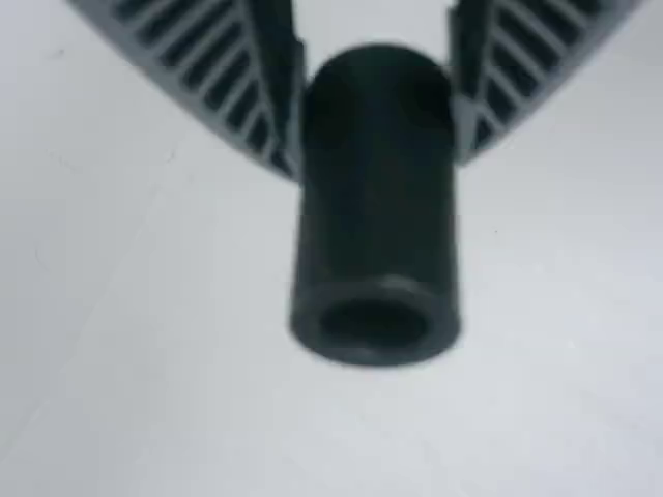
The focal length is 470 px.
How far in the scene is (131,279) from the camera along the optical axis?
28.3 cm

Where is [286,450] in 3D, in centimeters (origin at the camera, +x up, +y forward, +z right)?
(-12.9, 29.1, -2.4)

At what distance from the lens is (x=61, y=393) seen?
0.918 feet

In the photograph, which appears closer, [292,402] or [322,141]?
[322,141]

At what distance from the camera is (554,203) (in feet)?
1.008

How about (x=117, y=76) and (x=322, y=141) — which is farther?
(x=117, y=76)

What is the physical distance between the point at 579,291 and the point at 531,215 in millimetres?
59

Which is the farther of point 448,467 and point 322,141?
point 448,467

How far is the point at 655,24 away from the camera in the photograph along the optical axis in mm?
313

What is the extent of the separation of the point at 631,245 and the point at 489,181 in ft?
0.345

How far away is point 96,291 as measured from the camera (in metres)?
0.282

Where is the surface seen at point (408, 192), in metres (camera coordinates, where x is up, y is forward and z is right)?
(0.009, 0.089, 0.016)

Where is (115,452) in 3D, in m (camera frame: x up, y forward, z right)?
(-0.127, 0.283, -0.126)

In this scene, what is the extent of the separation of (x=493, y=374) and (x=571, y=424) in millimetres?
62

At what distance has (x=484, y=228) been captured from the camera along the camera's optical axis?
0.303 metres

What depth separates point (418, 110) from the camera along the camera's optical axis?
0.323ft

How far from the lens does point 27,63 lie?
0.913ft

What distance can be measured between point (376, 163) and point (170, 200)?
0.720ft

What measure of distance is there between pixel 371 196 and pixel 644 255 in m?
0.303

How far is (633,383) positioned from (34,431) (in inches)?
14.85

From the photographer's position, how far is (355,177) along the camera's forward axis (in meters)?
0.091
